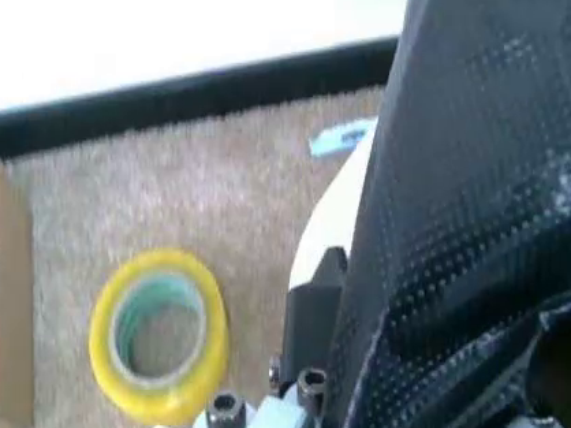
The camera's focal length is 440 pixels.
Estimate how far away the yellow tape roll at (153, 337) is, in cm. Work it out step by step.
Actual size ≈ 12.2 cm
Edges: (89, 337), (227, 337)
Size in the image = 227 - 89 = 138 px
Depth = focal length · actual size / size in the image = 440 · 12.2 / 138 = 38.9 cm
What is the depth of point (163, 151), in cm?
51.5
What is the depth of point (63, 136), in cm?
49.9
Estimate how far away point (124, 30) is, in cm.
43.9
